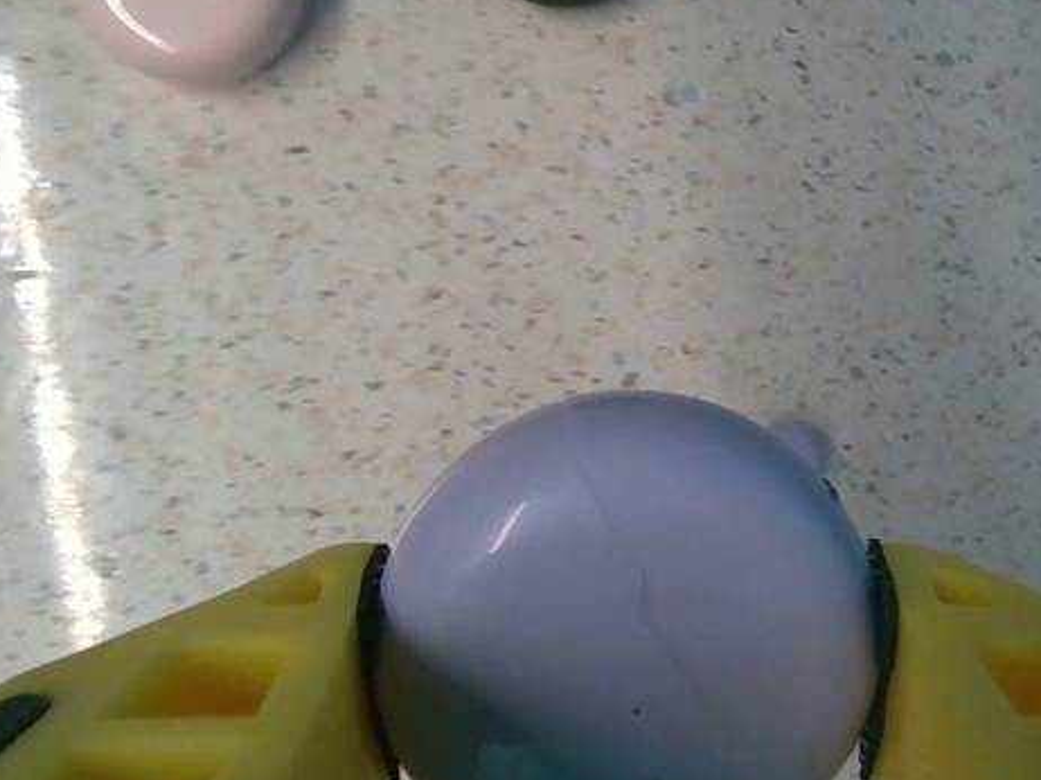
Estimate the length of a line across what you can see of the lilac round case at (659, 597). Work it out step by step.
Physical size ≈ 4.4 cm
Opposite edges: (384, 597), (868, 597)
Size in the image = 868 - 384 = 484 px
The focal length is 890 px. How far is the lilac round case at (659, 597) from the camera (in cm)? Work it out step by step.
Distance from the camera = focal length * physical size / size in the image = 890 * 4.4 / 484 = 8.1 cm
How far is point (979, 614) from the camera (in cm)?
7.4
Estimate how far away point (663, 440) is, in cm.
8.1
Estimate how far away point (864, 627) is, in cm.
7.8
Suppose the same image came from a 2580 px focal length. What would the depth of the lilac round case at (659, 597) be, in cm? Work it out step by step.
Distance from the camera = focal length * physical size / size in the image = 2580 * 4.4 / 484 = 23.5 cm
